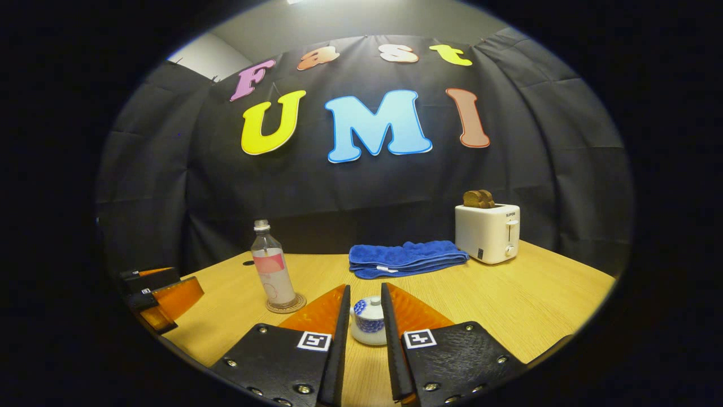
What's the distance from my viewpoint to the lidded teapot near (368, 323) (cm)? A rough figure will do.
18
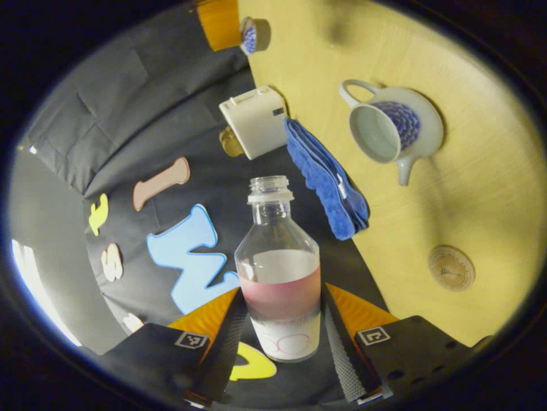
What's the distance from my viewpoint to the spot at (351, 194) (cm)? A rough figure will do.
40
